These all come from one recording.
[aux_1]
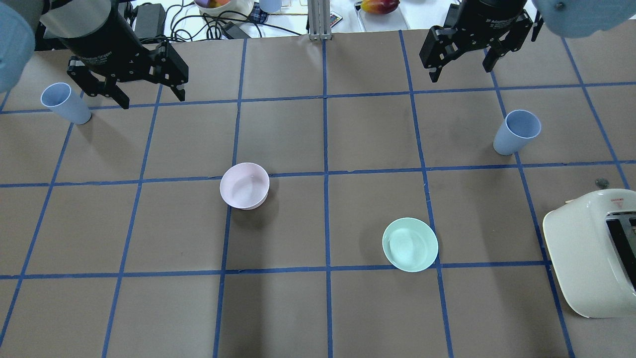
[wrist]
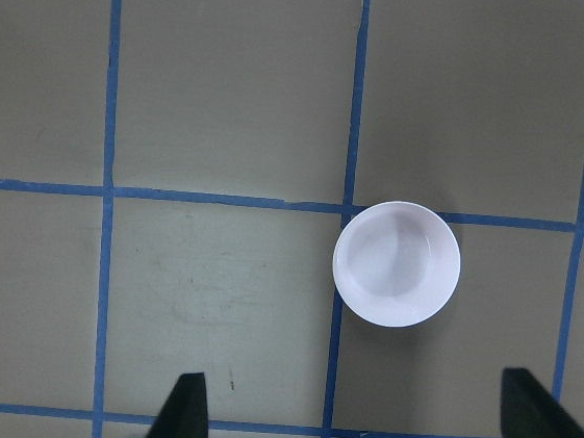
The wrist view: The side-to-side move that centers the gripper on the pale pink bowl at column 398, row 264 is 0.07 meters right.
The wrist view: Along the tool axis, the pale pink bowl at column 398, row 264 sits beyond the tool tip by 0.34 meters.
